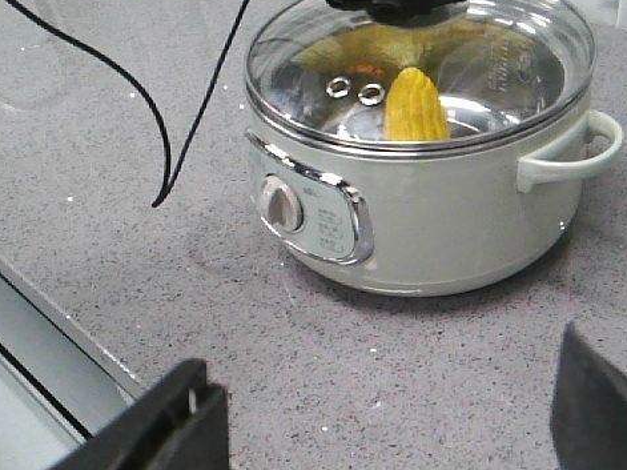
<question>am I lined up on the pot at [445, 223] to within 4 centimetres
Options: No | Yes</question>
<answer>No</answer>
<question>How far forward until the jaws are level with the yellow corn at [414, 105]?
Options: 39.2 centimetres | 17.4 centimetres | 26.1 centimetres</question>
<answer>39.2 centimetres</answer>
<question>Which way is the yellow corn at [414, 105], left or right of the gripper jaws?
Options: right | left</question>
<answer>right</answer>
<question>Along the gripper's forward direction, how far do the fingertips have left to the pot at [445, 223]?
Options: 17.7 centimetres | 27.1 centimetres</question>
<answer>27.1 centimetres</answer>
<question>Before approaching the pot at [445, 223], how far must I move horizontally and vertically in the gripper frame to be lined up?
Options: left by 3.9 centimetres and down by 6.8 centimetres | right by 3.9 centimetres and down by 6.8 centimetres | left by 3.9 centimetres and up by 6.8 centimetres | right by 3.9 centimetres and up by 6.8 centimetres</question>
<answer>right by 3.9 centimetres and down by 6.8 centimetres</answer>
